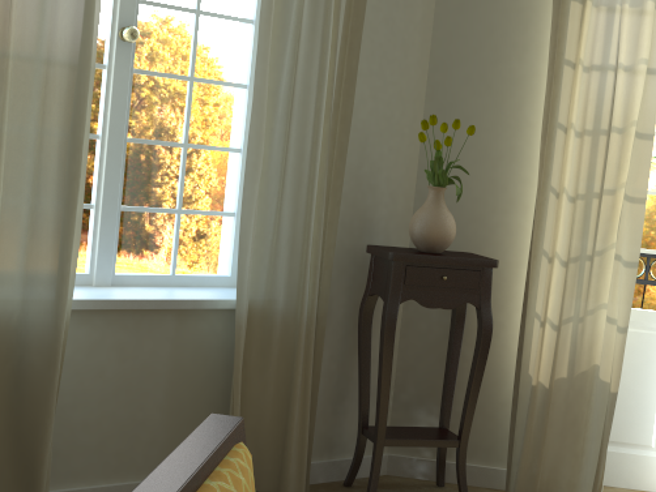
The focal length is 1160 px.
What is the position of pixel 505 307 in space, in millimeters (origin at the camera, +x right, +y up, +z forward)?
(839, -290, 5475)

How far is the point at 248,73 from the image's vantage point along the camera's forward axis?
5208mm

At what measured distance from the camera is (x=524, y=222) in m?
5.44

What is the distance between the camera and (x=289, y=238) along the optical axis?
16.0 feet

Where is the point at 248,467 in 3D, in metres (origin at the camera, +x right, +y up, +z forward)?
(-0.12, -0.33, 1.74)

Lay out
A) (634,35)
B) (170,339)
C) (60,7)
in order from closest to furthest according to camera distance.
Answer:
(60,7)
(170,339)
(634,35)

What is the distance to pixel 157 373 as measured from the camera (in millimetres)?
4757

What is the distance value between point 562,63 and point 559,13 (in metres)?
0.22

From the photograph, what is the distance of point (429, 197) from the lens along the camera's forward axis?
5132 mm

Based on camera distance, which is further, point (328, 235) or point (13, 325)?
point (328, 235)

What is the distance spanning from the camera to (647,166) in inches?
204

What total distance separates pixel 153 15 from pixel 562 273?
2.13 m

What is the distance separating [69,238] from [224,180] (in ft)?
3.90

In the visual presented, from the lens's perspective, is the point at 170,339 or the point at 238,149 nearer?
the point at 170,339

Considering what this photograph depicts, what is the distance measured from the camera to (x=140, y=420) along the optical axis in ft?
15.5

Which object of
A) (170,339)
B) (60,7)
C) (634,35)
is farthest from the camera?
(634,35)

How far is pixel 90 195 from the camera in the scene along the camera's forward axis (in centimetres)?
482

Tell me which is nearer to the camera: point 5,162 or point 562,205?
point 5,162

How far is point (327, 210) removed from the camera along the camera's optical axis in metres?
5.03

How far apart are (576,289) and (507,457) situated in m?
0.85

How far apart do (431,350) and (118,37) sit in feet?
6.78

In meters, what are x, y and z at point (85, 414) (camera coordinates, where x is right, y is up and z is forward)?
(-0.95, -0.66, 4.58)

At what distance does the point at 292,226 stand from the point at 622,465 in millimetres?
2190
